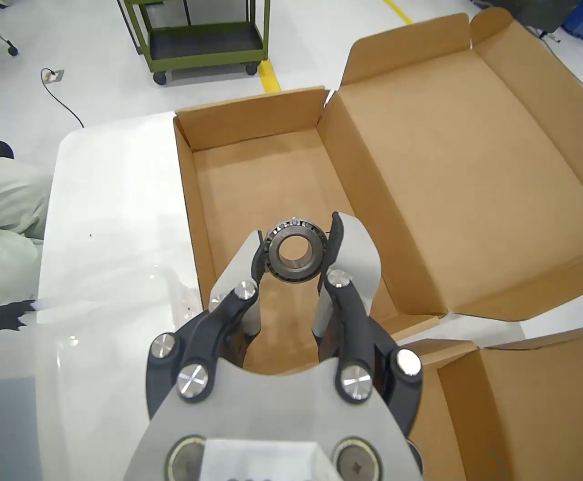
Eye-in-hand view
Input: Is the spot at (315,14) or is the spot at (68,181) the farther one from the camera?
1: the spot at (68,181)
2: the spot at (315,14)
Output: 2: the spot at (315,14)
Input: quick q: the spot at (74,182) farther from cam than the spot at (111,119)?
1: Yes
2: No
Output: 2: No
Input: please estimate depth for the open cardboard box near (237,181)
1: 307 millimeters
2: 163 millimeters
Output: 1: 307 millimeters
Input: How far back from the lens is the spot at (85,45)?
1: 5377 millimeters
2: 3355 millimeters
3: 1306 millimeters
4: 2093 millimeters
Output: 3: 1306 millimeters
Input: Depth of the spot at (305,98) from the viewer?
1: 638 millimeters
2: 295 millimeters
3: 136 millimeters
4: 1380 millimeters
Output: 2: 295 millimeters
